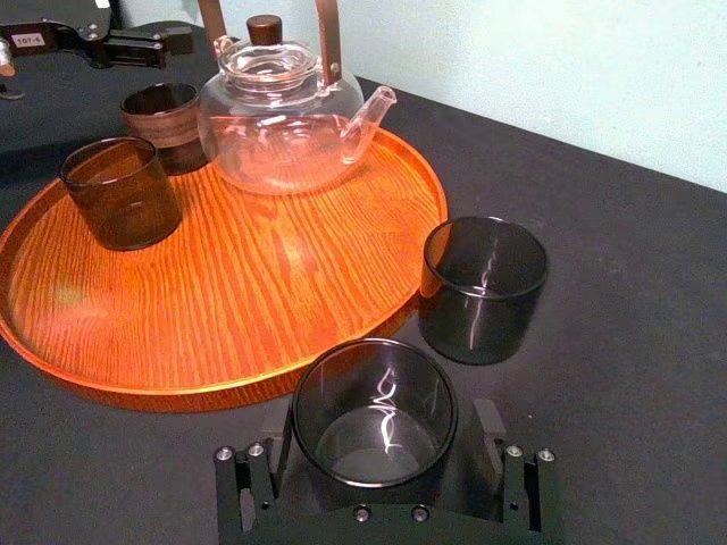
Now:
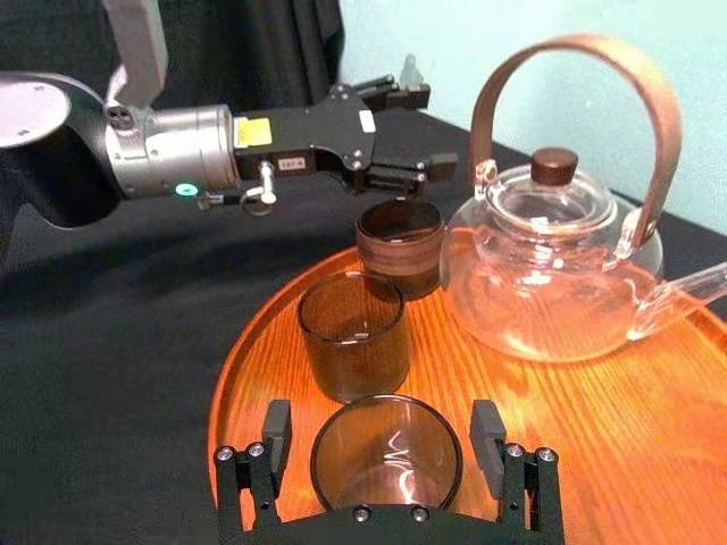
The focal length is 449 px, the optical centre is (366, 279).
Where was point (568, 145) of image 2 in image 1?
hidden
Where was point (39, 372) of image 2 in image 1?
out of view
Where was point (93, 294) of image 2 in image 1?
out of view
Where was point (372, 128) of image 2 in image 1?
[107, 5]
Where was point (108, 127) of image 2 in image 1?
out of view
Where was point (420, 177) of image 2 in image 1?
[157, 46]
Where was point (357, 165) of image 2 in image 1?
[93, 36]
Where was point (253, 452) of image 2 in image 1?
on the gripper
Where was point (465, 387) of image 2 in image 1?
[229, 221]
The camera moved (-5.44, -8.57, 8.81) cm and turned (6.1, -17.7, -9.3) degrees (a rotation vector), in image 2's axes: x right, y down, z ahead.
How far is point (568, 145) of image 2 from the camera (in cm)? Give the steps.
In image 1: hidden, so can't triangulate
Depth ≈ 52.6 cm
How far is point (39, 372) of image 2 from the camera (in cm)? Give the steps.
In image 1: out of view, so can't triangulate
Depth ≈ 34.7 cm
